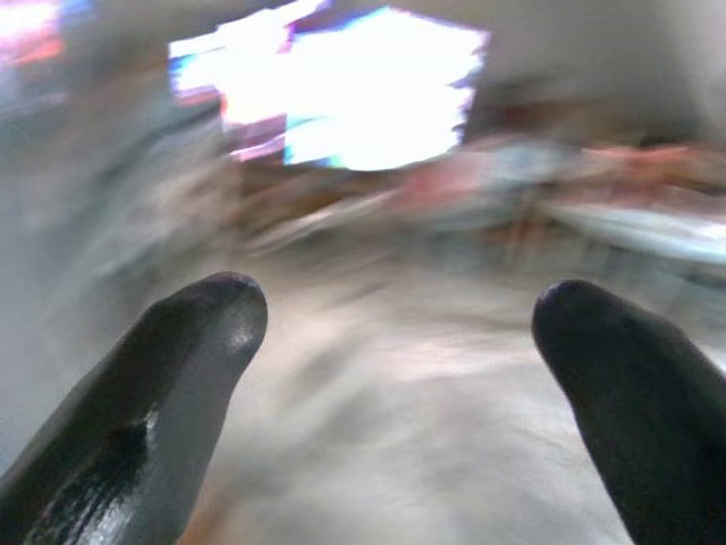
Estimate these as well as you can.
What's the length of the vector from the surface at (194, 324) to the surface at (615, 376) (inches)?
About 2.7 inches apart.
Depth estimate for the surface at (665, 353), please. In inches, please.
Estimated at 2.7 inches.
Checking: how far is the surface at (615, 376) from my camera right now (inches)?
I'd say 2.9 inches.
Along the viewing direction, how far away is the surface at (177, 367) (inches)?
Depth: 2.6 inches.
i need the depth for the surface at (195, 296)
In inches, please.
Close to 3.2 inches.
